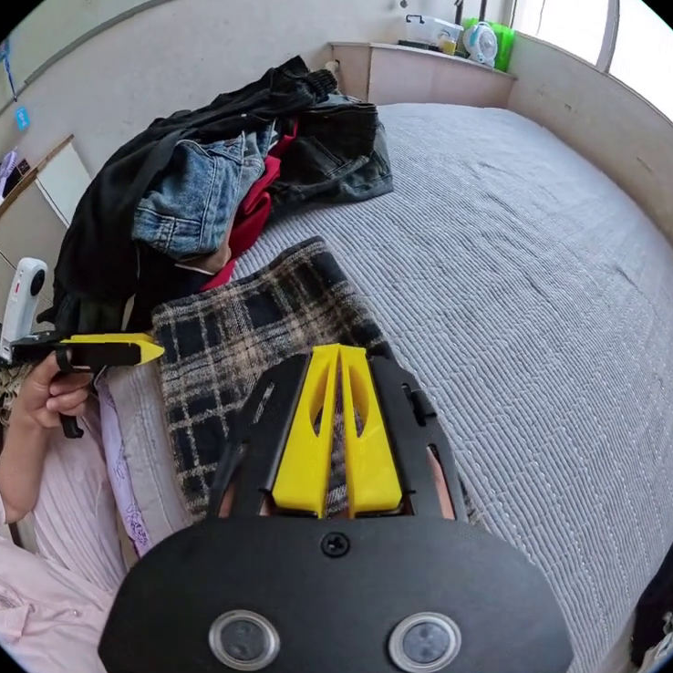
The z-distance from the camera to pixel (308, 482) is 2.4 in.
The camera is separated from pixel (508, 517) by 7.3 in.
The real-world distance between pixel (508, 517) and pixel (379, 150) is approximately 22.3 in.
